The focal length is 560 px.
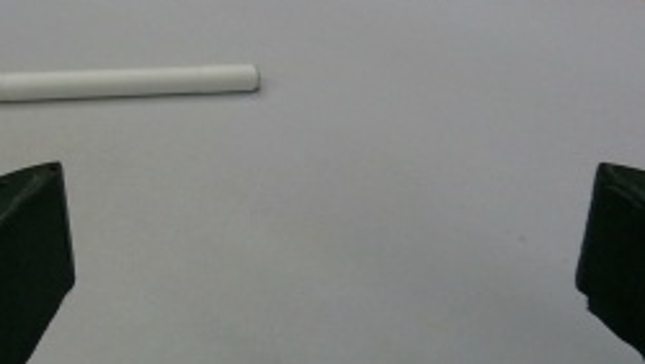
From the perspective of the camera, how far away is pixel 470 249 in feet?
0.648

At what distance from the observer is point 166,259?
187 mm

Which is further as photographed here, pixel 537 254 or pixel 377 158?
pixel 377 158

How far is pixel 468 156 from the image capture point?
0.768 ft

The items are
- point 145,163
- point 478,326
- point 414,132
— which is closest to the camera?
point 478,326

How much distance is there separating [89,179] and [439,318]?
138 millimetres

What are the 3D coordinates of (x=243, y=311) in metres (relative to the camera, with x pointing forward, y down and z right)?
(0.174, 0.040, -0.025)

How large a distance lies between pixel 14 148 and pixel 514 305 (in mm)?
199

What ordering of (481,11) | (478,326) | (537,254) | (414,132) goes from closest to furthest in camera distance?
(478,326) < (537,254) < (414,132) < (481,11)

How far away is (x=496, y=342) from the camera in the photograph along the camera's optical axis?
0.172 metres

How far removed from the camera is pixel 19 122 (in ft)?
0.774

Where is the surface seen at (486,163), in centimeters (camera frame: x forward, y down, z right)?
(23.1, -0.8, 6.5)

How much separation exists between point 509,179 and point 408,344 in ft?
0.287

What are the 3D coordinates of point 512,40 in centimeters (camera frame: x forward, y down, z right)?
(30.6, -7.7, 10.1)

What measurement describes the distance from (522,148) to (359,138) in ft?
0.218

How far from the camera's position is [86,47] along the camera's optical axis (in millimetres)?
283

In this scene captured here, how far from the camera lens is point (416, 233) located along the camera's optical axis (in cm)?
20.1

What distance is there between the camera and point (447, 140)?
24.0 cm

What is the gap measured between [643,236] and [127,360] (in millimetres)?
133

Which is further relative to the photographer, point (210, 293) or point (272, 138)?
point (272, 138)

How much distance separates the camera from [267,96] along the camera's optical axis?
258 mm

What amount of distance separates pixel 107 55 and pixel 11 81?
2.00 inches

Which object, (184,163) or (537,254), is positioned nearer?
(537,254)
